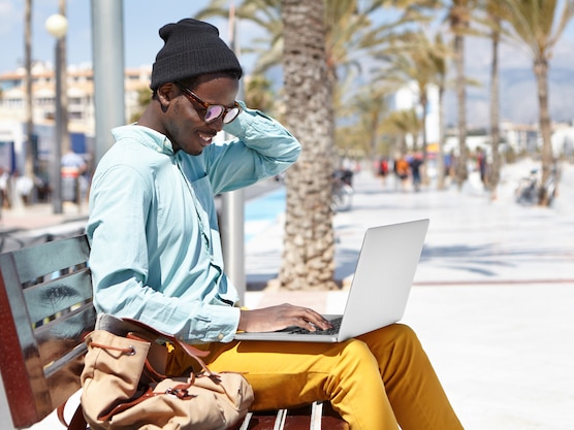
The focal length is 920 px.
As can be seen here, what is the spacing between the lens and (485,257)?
11.5m

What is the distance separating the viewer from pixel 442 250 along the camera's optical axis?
493 inches

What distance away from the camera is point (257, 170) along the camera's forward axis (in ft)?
10.5

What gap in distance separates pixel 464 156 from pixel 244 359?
34.5 m

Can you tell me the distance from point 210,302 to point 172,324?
0.23 metres

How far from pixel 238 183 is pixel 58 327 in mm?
1037

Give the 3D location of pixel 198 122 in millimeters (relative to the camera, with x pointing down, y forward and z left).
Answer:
(-251, 2482, 238)

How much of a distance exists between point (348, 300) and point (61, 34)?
2122cm

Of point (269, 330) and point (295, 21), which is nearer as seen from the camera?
point (269, 330)

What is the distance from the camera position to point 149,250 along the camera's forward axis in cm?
242

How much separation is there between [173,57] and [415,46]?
2512 centimetres

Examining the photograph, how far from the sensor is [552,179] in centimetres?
2423

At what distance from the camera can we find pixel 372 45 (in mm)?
25863

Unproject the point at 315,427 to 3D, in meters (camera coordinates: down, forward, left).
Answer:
(0.54, 2.31, -0.07)

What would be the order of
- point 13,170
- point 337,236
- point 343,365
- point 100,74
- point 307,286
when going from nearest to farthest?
point 343,365
point 100,74
point 307,286
point 337,236
point 13,170

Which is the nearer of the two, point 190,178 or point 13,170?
point 190,178

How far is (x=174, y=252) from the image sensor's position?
2439mm

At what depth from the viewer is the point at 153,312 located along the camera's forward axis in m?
2.27

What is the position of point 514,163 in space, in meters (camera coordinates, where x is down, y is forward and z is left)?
(-3.80, 67.49, -16.77)

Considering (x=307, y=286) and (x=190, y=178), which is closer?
(x=190, y=178)

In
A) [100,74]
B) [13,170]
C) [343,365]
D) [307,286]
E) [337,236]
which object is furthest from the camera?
[13,170]

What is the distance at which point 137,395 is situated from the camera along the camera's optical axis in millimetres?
2176

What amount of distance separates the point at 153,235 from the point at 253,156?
84 cm
